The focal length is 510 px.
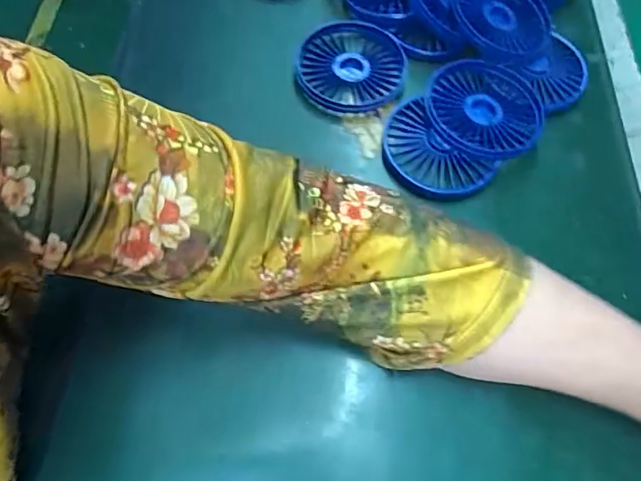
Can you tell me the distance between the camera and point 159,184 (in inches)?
8.47

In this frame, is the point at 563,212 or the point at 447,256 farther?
the point at 563,212

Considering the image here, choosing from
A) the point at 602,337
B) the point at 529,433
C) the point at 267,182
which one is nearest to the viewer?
the point at 267,182

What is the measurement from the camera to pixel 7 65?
186 mm

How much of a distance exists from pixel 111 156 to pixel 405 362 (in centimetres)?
18.7

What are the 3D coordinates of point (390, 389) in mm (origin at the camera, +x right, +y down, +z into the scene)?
(43, 86, 306)

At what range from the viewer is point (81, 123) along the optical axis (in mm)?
197

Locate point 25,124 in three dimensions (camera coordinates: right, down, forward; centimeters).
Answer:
(-10.5, -4.2, 18.5)

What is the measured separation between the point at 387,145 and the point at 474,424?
192 millimetres

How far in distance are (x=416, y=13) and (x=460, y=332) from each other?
0.268m

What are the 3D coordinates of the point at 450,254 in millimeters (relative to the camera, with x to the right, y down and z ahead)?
(69, 7, 264)

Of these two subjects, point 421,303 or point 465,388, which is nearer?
point 421,303

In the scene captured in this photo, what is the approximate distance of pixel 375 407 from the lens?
0.305 m

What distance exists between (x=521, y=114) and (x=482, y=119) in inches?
1.35

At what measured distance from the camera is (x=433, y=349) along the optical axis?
0.275m

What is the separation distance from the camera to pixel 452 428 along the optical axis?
298 mm

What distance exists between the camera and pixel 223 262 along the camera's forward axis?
23.3 centimetres

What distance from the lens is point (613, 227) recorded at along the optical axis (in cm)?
35.0

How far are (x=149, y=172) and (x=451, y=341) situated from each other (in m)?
0.173

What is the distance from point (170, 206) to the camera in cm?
22.0

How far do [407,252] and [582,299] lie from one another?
0.104 meters

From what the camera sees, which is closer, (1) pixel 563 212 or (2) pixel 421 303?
(2) pixel 421 303

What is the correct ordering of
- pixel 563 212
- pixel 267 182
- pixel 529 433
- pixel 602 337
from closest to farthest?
pixel 267 182 → pixel 602 337 → pixel 529 433 → pixel 563 212
